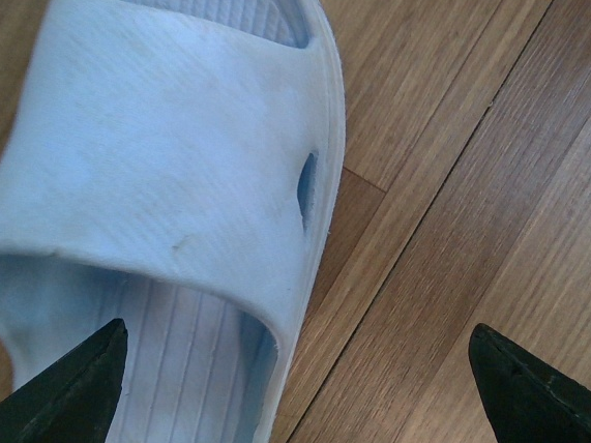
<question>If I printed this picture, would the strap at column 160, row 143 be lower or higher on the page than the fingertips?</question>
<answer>higher</answer>
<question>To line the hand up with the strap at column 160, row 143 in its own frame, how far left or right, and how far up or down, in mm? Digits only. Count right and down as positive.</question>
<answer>-30, -44</answer>
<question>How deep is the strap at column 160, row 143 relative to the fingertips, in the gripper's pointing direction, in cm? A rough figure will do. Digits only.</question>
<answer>1</answer>
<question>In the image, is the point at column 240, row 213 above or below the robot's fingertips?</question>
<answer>above</answer>
